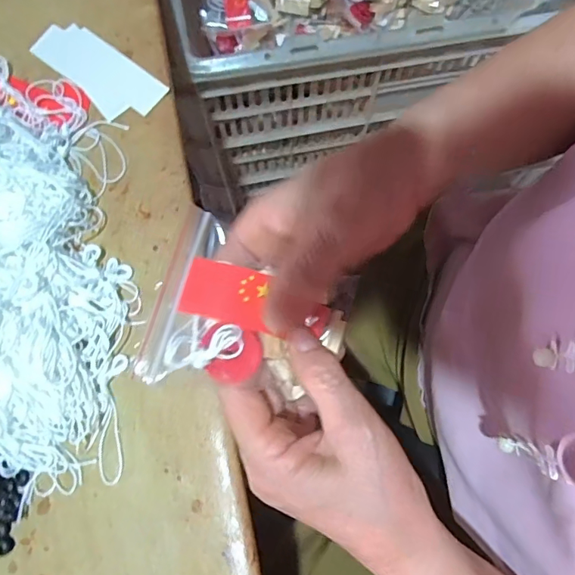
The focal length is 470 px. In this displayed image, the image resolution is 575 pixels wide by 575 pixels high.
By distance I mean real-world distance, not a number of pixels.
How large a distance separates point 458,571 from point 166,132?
311 millimetres

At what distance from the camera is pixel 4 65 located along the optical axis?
0.34 metres

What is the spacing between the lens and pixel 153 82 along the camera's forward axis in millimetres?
335

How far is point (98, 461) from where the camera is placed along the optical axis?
28.1cm

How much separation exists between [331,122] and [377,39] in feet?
0.46

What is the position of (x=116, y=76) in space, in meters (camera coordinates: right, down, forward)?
(-0.124, -0.154, 0.339)

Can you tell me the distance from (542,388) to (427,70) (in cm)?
39.2

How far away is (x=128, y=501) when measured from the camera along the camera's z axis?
0.903 feet

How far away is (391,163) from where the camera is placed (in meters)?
0.23

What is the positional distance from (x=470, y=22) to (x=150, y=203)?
35.3 cm

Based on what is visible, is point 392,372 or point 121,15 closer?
point 121,15

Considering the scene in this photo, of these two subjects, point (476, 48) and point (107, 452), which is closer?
point (107, 452)

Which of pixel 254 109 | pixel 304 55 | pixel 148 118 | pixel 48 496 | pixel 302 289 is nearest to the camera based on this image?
pixel 302 289

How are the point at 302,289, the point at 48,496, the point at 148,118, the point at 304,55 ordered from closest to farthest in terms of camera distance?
the point at 302,289 < the point at 48,496 < the point at 148,118 < the point at 304,55

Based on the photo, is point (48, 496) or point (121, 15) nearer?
point (48, 496)

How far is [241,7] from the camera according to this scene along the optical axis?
1.695 feet

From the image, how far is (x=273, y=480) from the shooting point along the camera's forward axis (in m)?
0.21

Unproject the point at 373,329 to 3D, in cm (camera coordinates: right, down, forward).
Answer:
(8.5, 4.1, 45.8)

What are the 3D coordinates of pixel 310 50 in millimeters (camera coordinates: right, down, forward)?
(22, -223, 437)

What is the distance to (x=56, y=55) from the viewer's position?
13.71 inches

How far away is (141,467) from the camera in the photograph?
0.28 meters

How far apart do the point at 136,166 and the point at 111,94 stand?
0.200ft

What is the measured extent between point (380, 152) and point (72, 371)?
0.21 metres
